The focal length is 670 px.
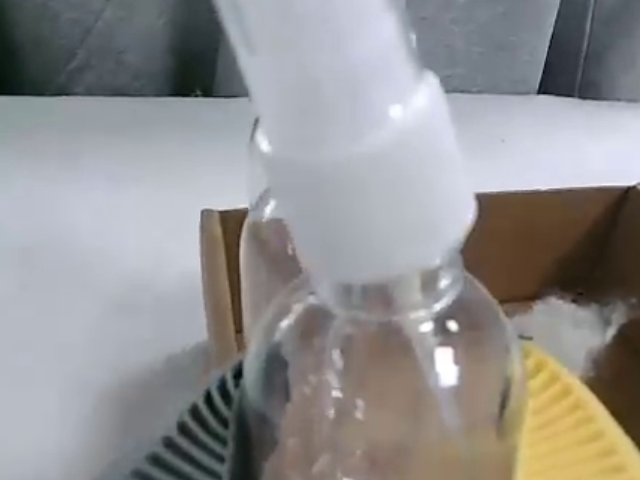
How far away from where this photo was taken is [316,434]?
9.4cm

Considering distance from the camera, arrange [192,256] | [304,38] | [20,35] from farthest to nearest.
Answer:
[20,35]
[192,256]
[304,38]

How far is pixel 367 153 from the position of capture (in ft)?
0.261

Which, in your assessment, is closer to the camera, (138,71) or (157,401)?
(157,401)

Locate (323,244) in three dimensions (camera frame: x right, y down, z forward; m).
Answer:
(0.000, 0.001, 0.088)

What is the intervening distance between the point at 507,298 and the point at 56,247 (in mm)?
185

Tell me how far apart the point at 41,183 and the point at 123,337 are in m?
0.120

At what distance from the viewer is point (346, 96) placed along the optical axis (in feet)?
0.252

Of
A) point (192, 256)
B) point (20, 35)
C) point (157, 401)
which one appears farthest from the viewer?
point (20, 35)

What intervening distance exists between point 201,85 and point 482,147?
170 millimetres

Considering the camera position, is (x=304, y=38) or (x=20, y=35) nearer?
(x=304, y=38)

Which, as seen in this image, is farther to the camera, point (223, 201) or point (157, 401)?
point (223, 201)

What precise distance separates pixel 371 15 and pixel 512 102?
0.405 metres

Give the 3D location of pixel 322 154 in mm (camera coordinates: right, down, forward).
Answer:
(0, -10, 80)

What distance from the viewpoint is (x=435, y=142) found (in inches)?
3.24

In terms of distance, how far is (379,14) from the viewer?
0.074 m

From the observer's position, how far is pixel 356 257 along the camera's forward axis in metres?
0.087

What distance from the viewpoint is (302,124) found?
0.260ft

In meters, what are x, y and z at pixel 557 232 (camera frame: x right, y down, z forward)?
(0.088, -0.003, 0.245)

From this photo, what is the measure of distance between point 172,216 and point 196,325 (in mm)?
78

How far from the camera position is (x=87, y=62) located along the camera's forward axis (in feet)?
1.234

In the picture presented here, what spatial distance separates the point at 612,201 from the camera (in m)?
0.242
